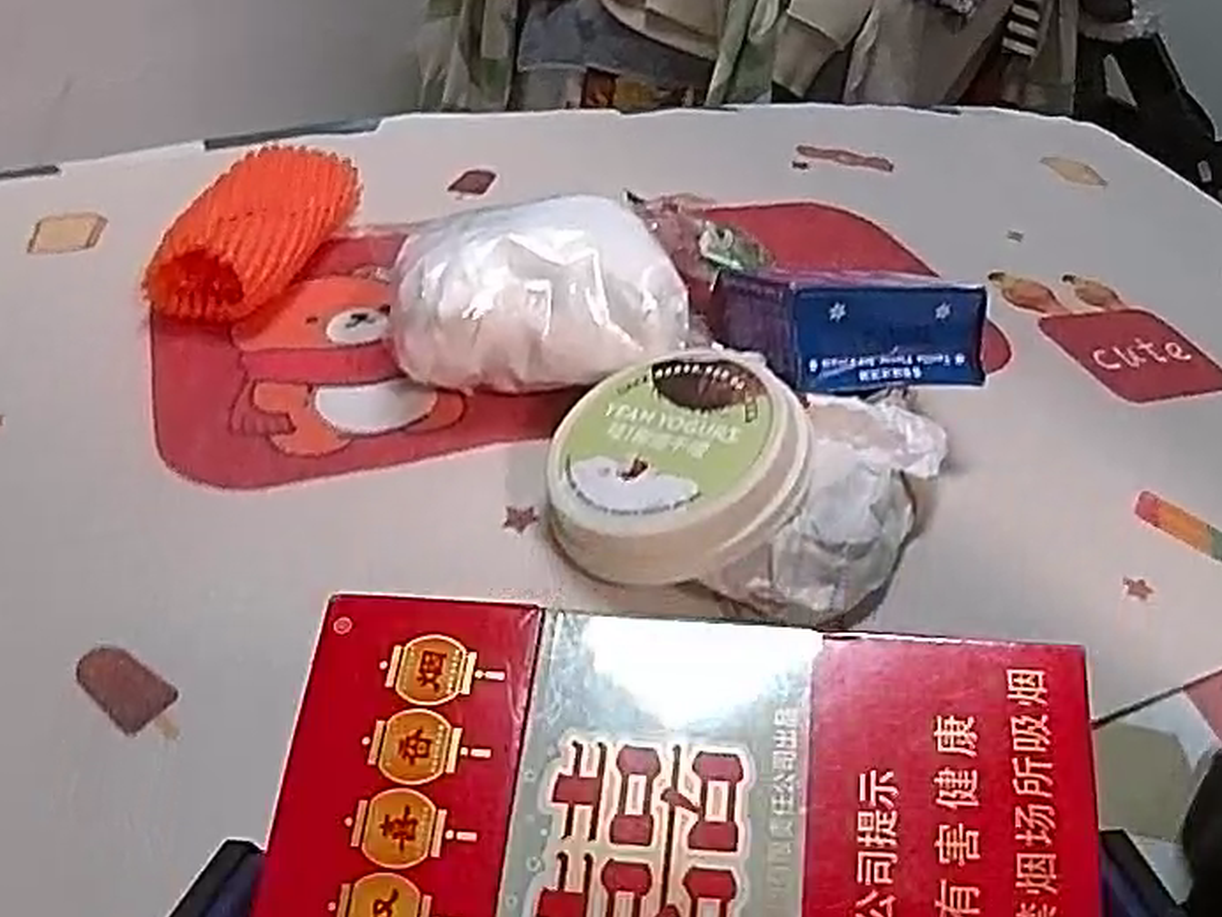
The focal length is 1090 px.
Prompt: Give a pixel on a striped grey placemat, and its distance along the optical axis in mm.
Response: I don't see any striped grey placemat in this image.

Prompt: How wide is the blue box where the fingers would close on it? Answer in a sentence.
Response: Edge to edge, the blue box spans 43 mm.

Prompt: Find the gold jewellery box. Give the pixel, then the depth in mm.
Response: This photo doesn't show any gold jewellery box.

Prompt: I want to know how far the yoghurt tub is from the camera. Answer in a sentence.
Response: From where the picture was taken, the yoghurt tub is about 330 mm away.

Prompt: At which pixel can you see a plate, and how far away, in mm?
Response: I can't find the plate in this picture.

